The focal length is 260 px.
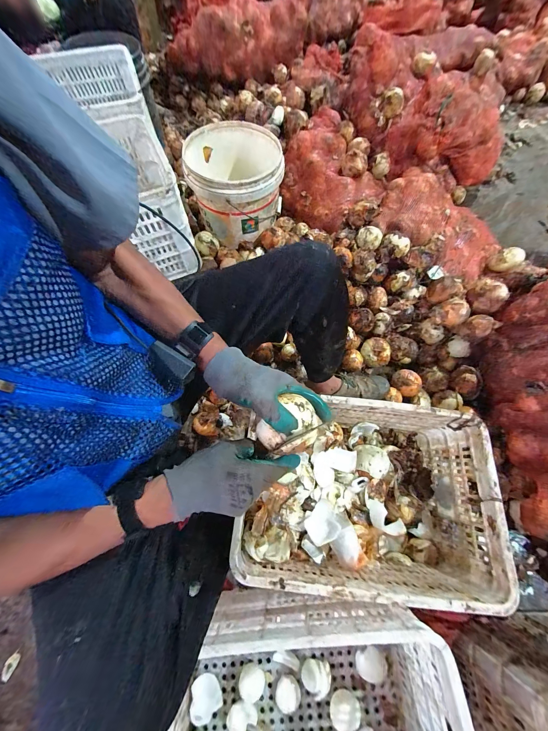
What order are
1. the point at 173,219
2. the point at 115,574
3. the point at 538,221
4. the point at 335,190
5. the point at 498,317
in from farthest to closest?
the point at 538,221
the point at 335,190
the point at 498,317
the point at 173,219
the point at 115,574

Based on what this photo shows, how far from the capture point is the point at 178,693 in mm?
318

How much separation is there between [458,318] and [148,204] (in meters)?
0.92

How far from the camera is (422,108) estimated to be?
1027mm

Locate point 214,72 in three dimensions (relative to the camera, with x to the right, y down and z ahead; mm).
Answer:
(-305, -1492, 1312)

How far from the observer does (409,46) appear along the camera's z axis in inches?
50.56

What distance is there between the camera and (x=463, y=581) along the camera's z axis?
0.55 metres

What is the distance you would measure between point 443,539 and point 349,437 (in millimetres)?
319

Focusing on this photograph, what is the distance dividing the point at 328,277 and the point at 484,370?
0.67 m

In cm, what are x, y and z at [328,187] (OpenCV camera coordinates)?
(21.7, -71.7, 103.6)

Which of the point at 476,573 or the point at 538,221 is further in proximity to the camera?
the point at 538,221

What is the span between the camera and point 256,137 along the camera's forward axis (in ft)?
2.75

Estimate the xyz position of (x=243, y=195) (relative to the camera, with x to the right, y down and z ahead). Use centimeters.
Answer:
(-9.1, -50.5, 76.4)

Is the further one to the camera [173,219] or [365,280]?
[365,280]

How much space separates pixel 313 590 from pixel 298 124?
1.50 metres

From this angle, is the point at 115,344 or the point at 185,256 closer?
the point at 115,344

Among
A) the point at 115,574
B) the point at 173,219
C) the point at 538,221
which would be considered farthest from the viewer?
the point at 538,221

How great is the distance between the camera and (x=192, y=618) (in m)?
0.38

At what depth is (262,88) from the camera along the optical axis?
1230mm

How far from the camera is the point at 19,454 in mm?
254

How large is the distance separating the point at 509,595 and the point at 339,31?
264.6 centimetres

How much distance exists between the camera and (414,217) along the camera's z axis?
87.6 centimetres

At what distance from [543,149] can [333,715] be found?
245.2 centimetres
